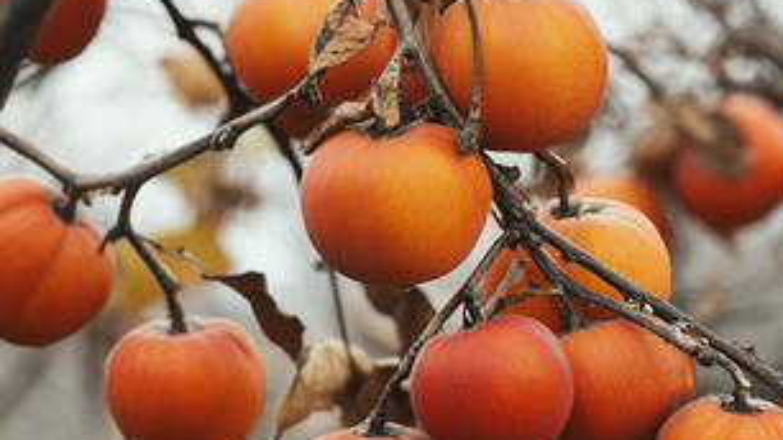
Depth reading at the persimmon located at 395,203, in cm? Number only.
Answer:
52
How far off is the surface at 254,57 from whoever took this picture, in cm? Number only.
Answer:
68
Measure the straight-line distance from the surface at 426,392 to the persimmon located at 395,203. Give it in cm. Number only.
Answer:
7
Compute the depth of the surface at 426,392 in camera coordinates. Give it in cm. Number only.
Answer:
54
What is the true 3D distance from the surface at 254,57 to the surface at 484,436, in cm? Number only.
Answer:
24
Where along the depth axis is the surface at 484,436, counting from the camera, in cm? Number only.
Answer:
53
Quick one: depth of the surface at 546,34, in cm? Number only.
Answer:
55
